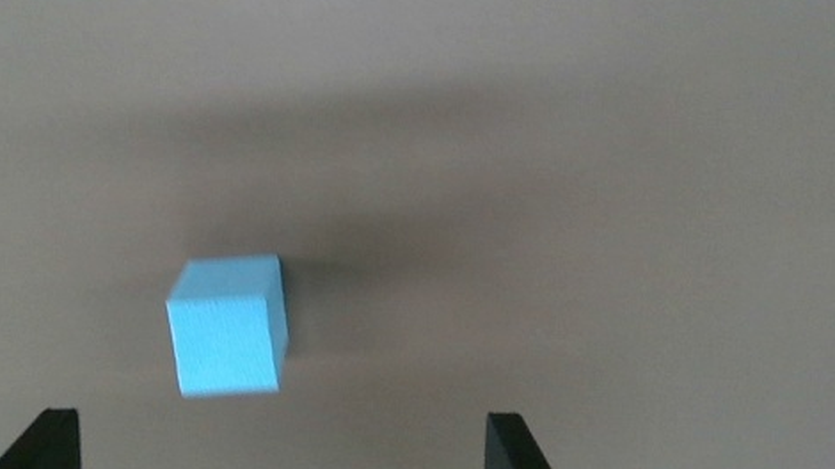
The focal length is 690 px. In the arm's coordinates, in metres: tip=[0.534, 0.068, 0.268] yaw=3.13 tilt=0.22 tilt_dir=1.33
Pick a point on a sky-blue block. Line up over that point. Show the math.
Sky-blue block: pixel (226, 301)
Where the gripper would land: (333, 136)
Gap right in the picture ≈ -0.057 m
Gap up in the picture ≈ -0.075 m
Picture right, in the arm's axes = (cos(yaw), sin(yaw)) = (cos(3.13), sin(3.13)) = (-1.000, 0.012)
Picture up, in the arm's axes = (-sin(yaw), cos(yaw)) = (-0.012, -1.000)
Move = gap right · picture right + gap up · picture up = -0.057 · (-1.000, 0.012) + (-0.075) · (-0.012, -1.000) = (0.058, 0.074) m
Target = tip + move = (0.534, 0.068) + (0.058, 0.074) = (0.592, 0.142) m
Length of the move = √(0.058² + 0.074²) = 0.094 m
Lined up before moving (within 0.02 m)? 0.094 ≥ 0.02, so no
